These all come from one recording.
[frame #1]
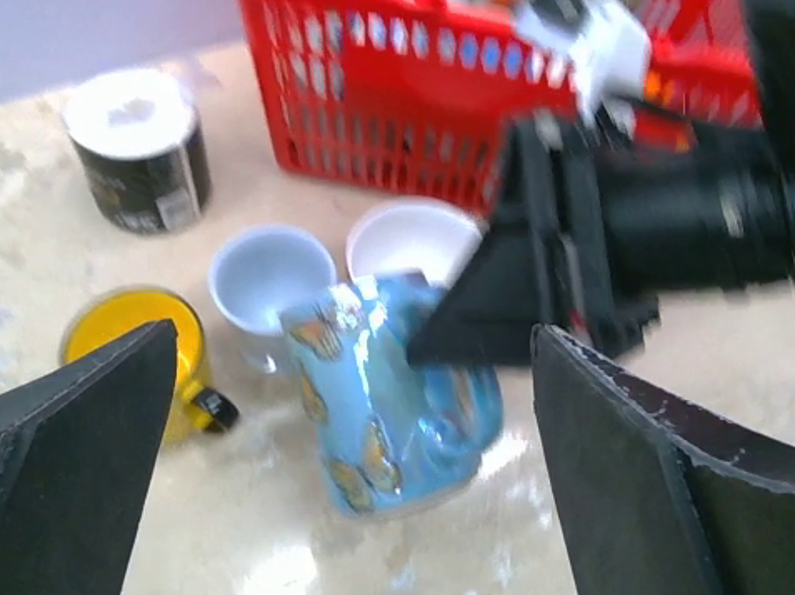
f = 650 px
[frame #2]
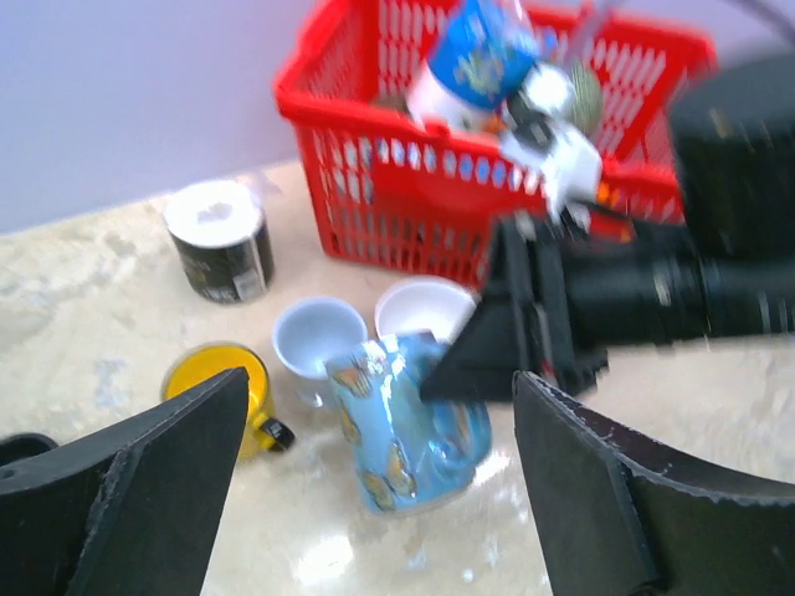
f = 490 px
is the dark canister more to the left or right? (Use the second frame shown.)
Left.
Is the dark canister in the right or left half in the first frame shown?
Left.
